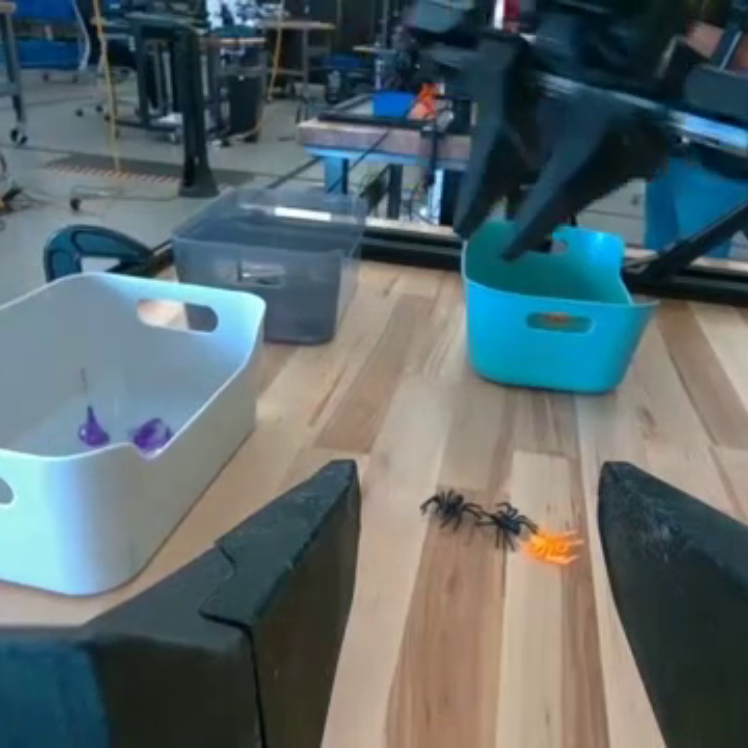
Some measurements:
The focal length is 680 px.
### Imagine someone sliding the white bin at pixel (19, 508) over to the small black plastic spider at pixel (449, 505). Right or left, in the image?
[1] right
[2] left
[1]

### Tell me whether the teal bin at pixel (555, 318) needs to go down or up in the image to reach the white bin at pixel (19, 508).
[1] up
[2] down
[2]

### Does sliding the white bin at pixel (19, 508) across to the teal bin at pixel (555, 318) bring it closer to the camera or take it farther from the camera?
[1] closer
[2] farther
[2]

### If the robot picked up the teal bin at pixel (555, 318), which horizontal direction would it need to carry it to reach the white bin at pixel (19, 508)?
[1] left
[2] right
[1]

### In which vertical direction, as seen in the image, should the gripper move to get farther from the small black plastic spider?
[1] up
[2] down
[1]

